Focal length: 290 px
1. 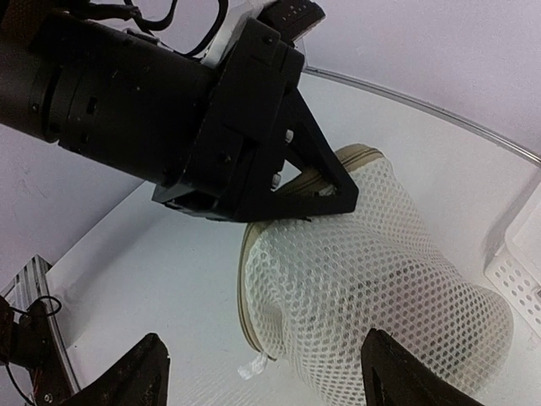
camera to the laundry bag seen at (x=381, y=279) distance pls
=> 0.131 m.
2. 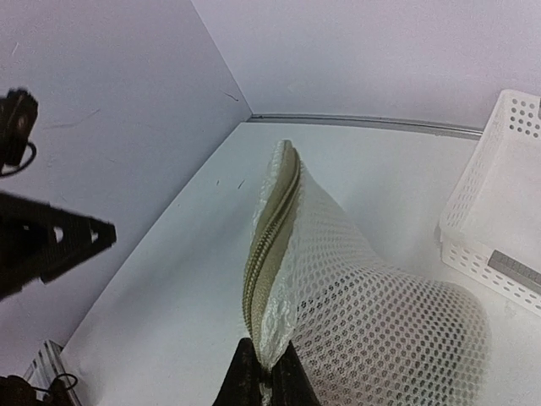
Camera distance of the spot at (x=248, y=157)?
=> 0.602 m.
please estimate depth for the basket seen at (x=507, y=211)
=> 0.287 m.
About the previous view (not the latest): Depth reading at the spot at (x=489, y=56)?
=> 0.325 m.
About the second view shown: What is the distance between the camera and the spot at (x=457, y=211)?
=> 0.279 m.
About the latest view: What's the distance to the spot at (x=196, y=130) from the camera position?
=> 0.647 m.
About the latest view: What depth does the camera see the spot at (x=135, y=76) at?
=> 0.511 m.
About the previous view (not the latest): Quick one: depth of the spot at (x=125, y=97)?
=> 0.088 m.
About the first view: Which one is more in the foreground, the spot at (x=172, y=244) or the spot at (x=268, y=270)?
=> The spot at (x=268, y=270).
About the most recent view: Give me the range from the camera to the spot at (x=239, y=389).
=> 0.063 m.
